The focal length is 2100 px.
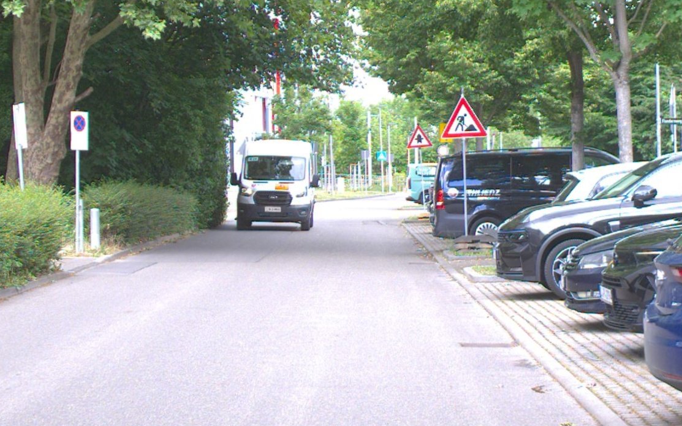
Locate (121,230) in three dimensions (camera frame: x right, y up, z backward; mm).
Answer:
(-4053, -309, -38726)

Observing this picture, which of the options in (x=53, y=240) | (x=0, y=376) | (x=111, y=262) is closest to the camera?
(x=0, y=376)

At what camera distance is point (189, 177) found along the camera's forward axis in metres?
54.3

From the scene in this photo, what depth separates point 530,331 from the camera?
66.4 ft

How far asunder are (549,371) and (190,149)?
3456 cm

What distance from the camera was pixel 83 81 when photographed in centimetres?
4315

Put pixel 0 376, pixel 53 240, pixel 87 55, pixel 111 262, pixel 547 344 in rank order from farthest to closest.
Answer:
pixel 87 55
pixel 111 262
pixel 53 240
pixel 547 344
pixel 0 376

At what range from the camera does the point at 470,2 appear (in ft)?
112

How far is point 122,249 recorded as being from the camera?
37099 mm

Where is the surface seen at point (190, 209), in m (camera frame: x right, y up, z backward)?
(-3.47, 0.07, -48.66)

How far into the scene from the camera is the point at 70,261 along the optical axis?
30.2 m

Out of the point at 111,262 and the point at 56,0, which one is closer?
the point at 111,262

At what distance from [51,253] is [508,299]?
6411 millimetres

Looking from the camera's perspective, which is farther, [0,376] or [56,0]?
[56,0]

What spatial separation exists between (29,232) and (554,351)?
9392 millimetres

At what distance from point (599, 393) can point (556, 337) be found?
504cm

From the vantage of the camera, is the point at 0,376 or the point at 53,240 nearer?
the point at 0,376

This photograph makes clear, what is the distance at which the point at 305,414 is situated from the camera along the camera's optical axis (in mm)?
13570

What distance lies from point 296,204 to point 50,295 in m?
30.0

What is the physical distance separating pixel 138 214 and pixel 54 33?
19.6 ft

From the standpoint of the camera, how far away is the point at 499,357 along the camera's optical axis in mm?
18000

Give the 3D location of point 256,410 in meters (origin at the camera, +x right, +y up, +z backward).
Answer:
(-0.56, -1.30, -13.93)

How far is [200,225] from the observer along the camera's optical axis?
50836mm
